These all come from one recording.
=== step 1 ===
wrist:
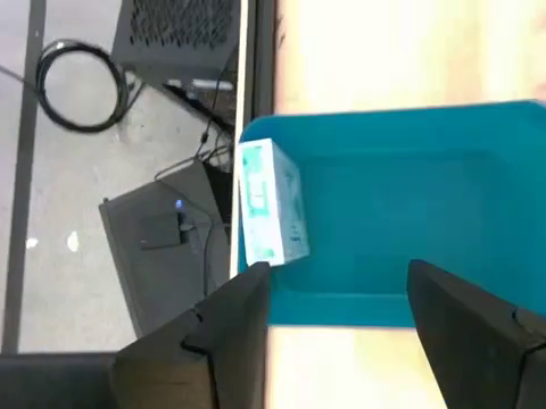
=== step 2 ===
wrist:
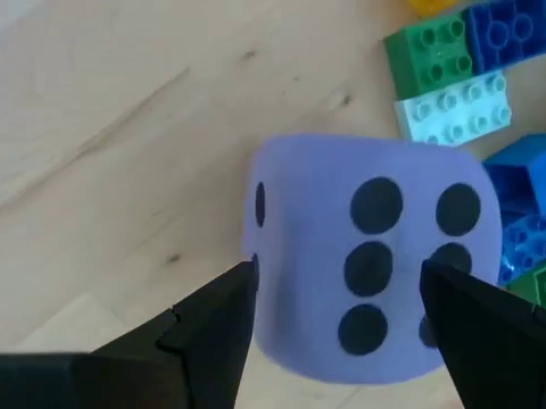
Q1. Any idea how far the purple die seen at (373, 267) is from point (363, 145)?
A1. 0.035 metres

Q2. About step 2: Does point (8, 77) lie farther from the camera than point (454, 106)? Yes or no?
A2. no

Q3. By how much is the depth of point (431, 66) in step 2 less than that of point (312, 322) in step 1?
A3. 0.051 metres

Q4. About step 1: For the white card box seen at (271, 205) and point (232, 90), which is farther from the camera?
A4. point (232, 90)

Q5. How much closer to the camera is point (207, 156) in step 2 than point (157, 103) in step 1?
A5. 1.116 metres

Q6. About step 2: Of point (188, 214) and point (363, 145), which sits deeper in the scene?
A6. point (188, 214)

